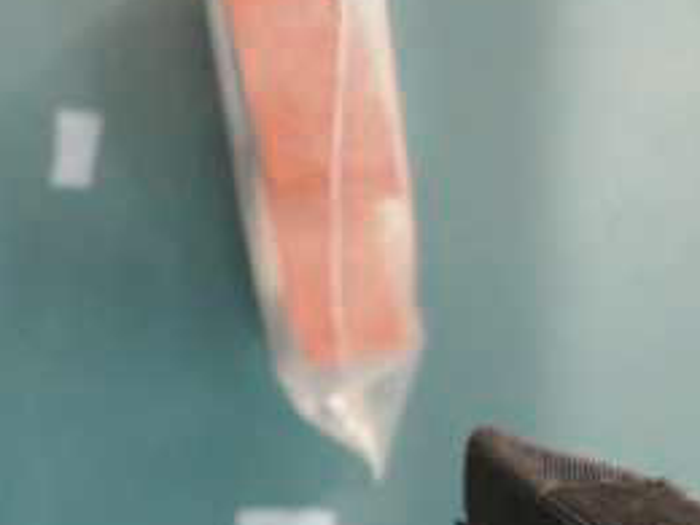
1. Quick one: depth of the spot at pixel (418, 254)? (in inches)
12.6
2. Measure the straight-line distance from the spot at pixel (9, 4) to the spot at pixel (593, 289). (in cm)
12.8
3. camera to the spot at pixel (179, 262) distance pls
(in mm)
316
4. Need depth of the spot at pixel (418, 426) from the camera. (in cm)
30.3
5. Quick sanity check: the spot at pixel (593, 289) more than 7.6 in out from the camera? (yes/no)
Yes
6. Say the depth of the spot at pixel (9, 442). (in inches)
11.6
